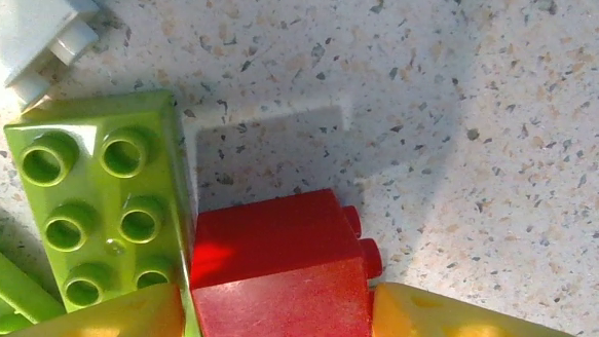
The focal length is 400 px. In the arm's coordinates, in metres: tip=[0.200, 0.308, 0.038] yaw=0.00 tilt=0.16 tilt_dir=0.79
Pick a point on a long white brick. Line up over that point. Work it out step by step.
Long white brick: pixel (3, 7)
Where the gripper would land: (277, 303)
Gap right in the picture ≈ -0.051 m
Gap up in the picture ≈ 0.065 m
Picture right, in the arm's axes = (cos(yaw), sin(yaw)) = (cos(0.00), sin(0.00)) = (1.000, 0.000)
Picture up, in the arm's axes = (-sin(yaw), cos(yaw)) = (0.000, 1.000)
Move = gap right × picture right + gap up × picture up = -0.051 × (1.000, 0.000) + 0.065 × (0.000, 1.000) = (-0.051, 0.065) m
New position = tip + move = (0.200, 0.308) + (-0.051, 0.065) = (0.149, 0.373) m
Length of the move = √((-0.051)² + 0.065²) = 0.083 m
Lined up before moving (within 0.02 m)? 0.083 ≥ 0.02, so no
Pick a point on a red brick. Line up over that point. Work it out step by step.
Red brick: pixel (275, 253)
Where the gripper would land: (277, 303)
Gap right in the picture ≈ 0.000 m
Gap up in the picture ≈ 0.012 m
Picture right, in the arm's axes = (cos(yaw), sin(yaw)) = (cos(0.00), sin(0.00)) = (1.000, 0.000)
Picture up, in the arm's axes = (-sin(yaw), cos(yaw)) = (0.000, 1.000)
Move = gap right × picture right + gap up × picture up = 0.000 × (1.000, 0.000) + 0.012 × (0.000, 1.000) = (0.000, 0.012) m
New position = tip + move = (0.200, 0.308) + (0.000, 0.012) = (0.200, 0.320) m
Length of the move = √(0.000² + 0.012²) = 0.012 m
Lined up before moving (within 0.02 m)? 0.012 < 0.02, so yes
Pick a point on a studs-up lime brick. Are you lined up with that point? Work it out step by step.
Studs-up lime brick: pixel (95, 202)
Where the gripper would land: (277, 303)
Gap right in the picture ≈ -0.040 m
Gap up in the picture ≈ 0.024 m
Picture right, in the arm's axes = (cos(yaw), sin(yaw)) = (cos(0.00), sin(0.00)) = (1.000, 0.000)
Picture up, in the arm's axes = (-sin(yaw), cos(yaw)) = (0.000, 1.000)
Move = gap right × picture right + gap up × picture up = -0.040 × (1.000, 0.000) + 0.024 × (0.000, 1.000) = (-0.040, 0.024) m
New position = tip + move = (0.200, 0.308) + (-0.040, 0.024) = (0.160, 0.332) m
Length of the move = √((-0.040)² + 0.024²) = 0.047 m
Lined up (within 0.02 m)? 0.047 ≥ 0.02, so no
